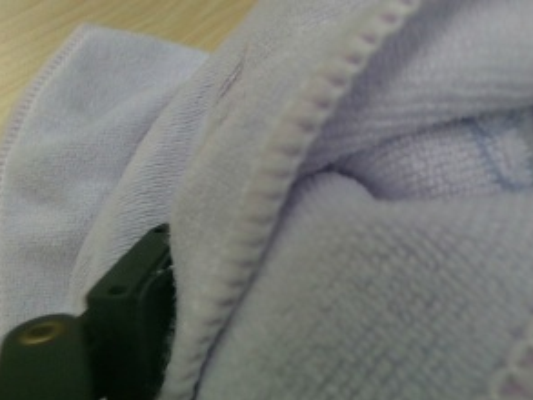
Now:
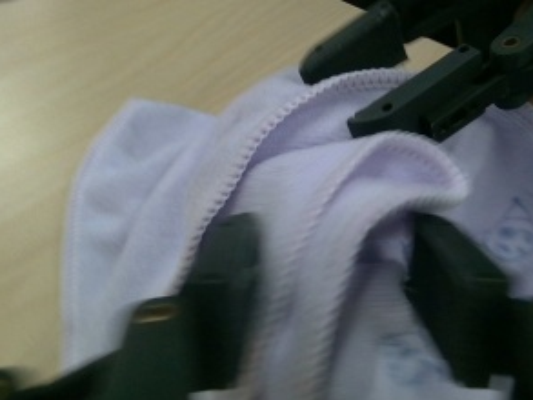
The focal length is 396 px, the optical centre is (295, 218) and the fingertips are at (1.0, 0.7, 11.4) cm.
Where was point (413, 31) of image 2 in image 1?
out of view
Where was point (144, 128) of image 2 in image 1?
[101, 69]
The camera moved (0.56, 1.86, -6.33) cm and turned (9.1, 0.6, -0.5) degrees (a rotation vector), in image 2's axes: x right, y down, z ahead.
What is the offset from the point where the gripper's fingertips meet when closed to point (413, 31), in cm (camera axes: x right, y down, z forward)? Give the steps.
Same point in image 1: out of view, so can't triangulate
Depth by eye ≈ 15.2 cm
Right of the camera = (x − centre x) × depth / focal length = (413 − 295) × 15.2 / 396 = 4.5 cm
Down from the camera = (y − centre y) × depth / focal length = (31 − 218) × 15.2 / 396 = -7.2 cm
From the fingertips = (right, down, depth) − fingertips = (4.5, -7.2, 15.2) − (1.0, 0.7, 11.4) = (3.5, -7.9, 3.8) cm
Between the fingers? no
